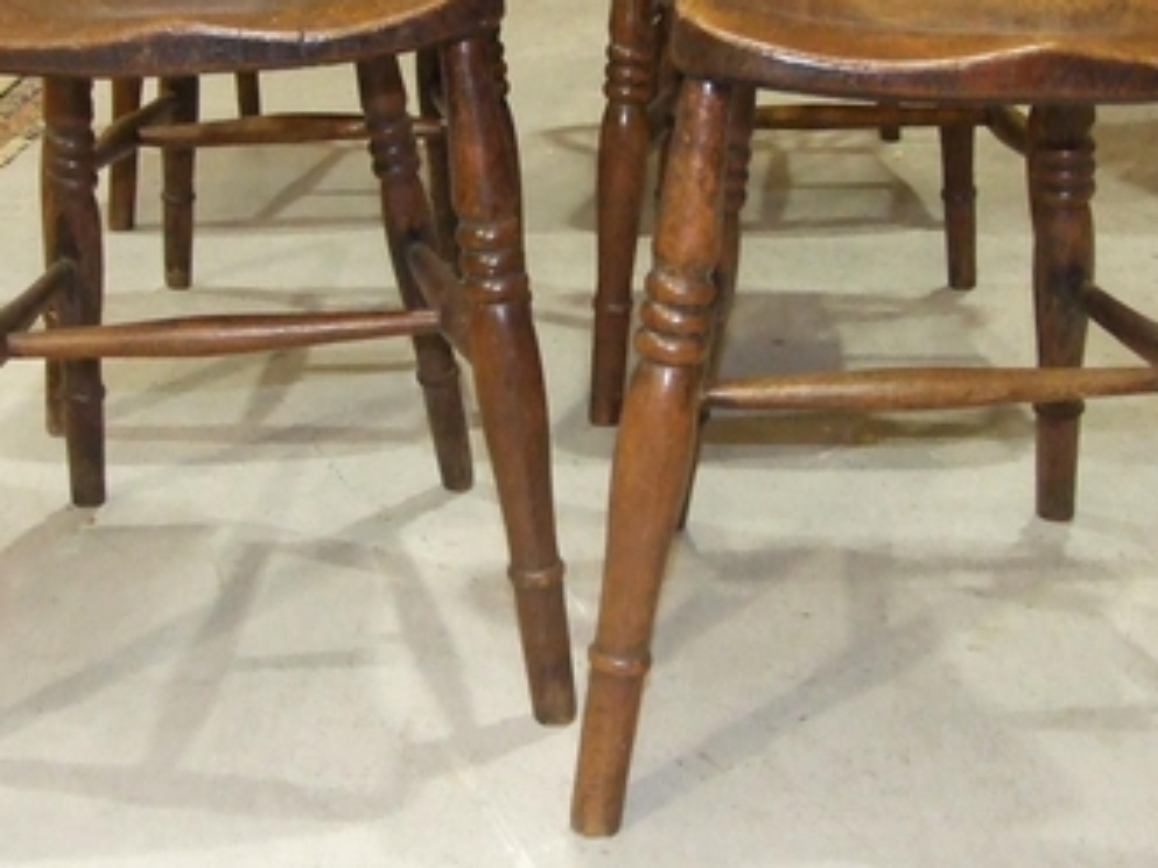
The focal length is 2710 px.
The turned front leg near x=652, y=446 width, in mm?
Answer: 42 millimetres.
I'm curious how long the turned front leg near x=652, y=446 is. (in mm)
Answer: 408 millimetres.
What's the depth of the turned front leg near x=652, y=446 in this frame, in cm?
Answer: 145.8 centimetres.
